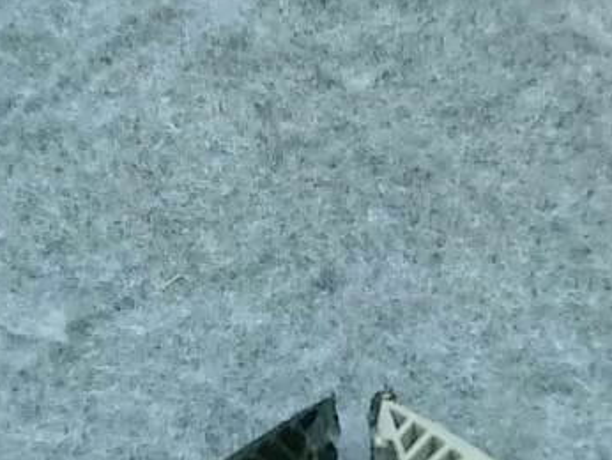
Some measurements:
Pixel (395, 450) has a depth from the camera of 0.108 m.
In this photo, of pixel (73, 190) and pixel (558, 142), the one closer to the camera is pixel (558, 142).
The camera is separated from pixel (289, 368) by 0.133 m.
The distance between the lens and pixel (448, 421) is 0.125 m.
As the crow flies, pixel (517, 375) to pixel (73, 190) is 0.084 m.
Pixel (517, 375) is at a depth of 0.123 m.
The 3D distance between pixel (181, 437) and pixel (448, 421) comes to 0.046 m.
